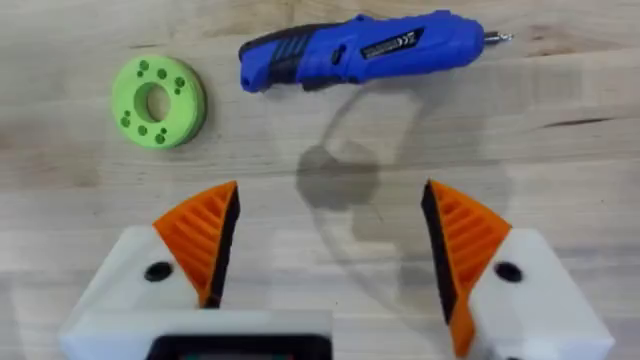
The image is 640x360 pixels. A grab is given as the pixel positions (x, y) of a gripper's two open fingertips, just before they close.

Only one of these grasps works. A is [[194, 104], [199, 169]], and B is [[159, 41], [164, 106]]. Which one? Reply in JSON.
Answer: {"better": "B", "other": "finger_hits_object"}

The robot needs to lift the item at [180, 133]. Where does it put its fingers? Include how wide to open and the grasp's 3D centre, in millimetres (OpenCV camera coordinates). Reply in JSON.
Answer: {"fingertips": [[162, 101], [164, 47]], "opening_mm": 51, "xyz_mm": [-157, -98, 356]}

